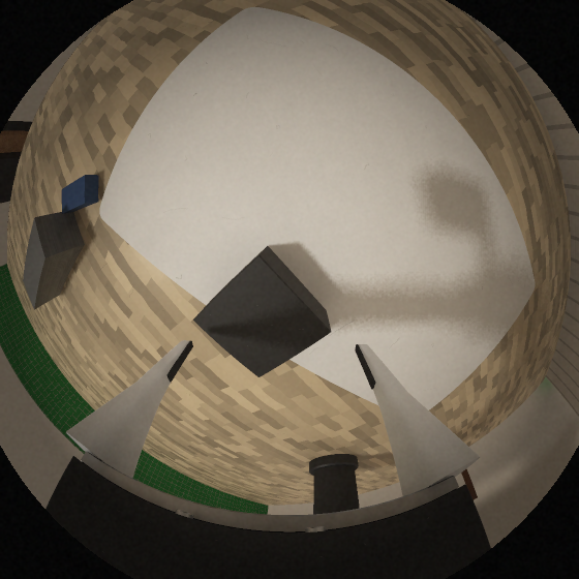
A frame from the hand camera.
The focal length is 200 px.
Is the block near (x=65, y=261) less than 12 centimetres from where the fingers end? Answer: Nope
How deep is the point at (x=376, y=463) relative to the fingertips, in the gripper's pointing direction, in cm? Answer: 4.4 centimetres
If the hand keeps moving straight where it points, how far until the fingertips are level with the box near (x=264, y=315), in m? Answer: 0.014 metres
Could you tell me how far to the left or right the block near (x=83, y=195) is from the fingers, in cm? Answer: Left: 19.0 centimetres
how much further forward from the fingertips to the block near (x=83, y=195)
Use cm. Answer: 3.6 centimetres
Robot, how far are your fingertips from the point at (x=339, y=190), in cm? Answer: 11.3 centimetres
